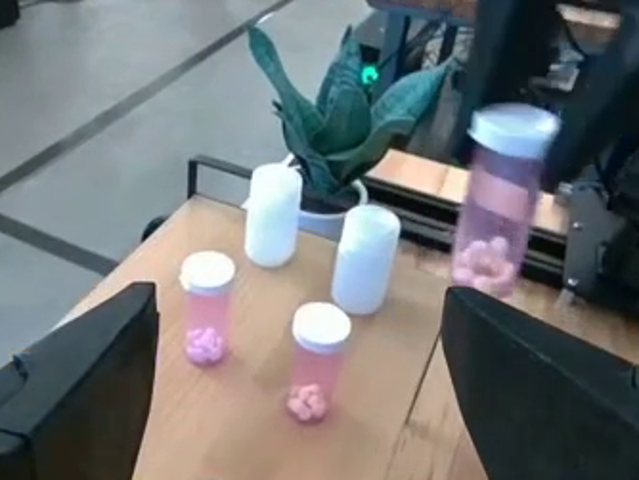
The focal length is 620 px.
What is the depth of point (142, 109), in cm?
263.1
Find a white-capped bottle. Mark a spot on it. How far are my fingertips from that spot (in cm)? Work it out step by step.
Where the fingertips would meet: at (314, 316), depth ≈ 11.0 cm
White-capped bottle: at (276, 190), depth ≈ 37.8 cm
Forward = object depth − fingertip depth = 37.8 − 11.0 = 26.8 cm
Right of the fingertips ≈ 0.2 cm
Down from the fingertips ≈ -3.0 cm
Distance = √(forward² + right² + down²) = √(26.8² + 0.2² + (-3.0)²) = 27.0 cm
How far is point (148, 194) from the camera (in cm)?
212.7
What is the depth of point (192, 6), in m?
3.732
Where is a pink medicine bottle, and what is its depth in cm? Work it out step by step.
Pixel: (513, 129)
Edges: (468, 189), (535, 206)
Size in pixels = √((535 − 468)² + (206 − 189)²) = 69 px
Actual size ≈ 2.2 cm
Depth = focal length × actual size / size in pixels = 620 × 2.2 / 69 = 19.8 cm
